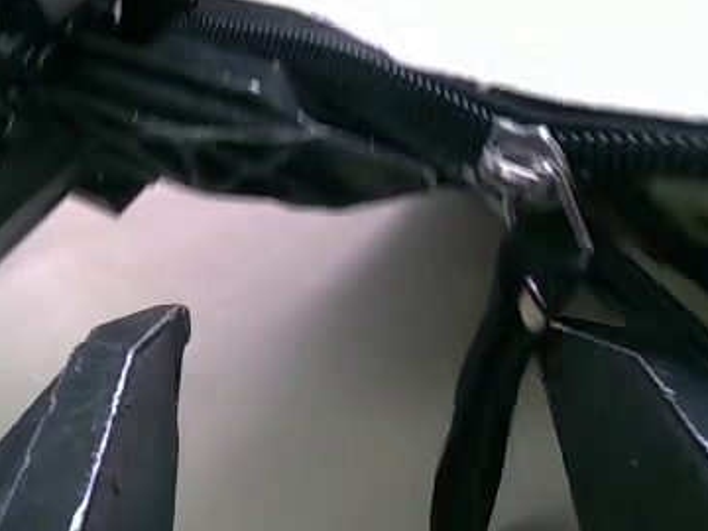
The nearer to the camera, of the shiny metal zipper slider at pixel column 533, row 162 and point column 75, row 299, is the shiny metal zipper slider at pixel column 533, row 162.
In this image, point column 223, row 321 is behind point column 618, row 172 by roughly 9.7 centimeters.
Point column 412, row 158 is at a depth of 10.7 centimeters.
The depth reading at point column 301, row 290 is 19.4 centimeters.
